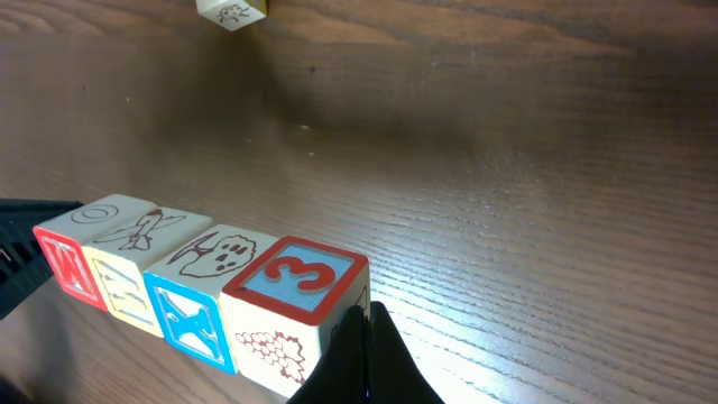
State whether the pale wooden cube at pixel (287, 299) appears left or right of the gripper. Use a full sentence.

Measured against the claw, the pale wooden cube at pixel (287, 299) lies left.

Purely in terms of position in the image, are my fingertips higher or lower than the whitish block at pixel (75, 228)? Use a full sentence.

The fingertips are lower in the image.

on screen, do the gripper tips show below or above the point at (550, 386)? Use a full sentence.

The gripper tips appear above the point at (550, 386) in the frame.

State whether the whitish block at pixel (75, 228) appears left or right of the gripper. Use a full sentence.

Measured against the claw, the whitish block at pixel (75, 228) lies left.

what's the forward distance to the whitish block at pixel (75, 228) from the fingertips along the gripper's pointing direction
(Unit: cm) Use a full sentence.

Along where the gripper points, the separation between its tips and the whitish block at pixel (75, 228) is 4cm.

